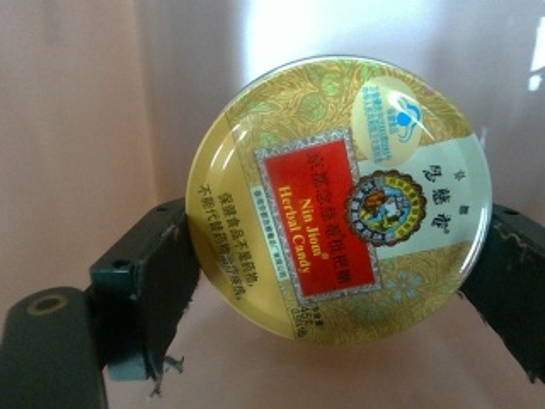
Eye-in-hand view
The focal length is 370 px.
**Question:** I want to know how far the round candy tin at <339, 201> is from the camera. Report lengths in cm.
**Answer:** 7.9 cm.

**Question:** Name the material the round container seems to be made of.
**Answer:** Metal

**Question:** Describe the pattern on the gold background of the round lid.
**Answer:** Swirling lines with leaf and fruit designs

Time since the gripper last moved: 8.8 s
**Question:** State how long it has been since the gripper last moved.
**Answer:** 8.8 s

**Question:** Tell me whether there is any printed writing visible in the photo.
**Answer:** Yes, there is printed writing visible.

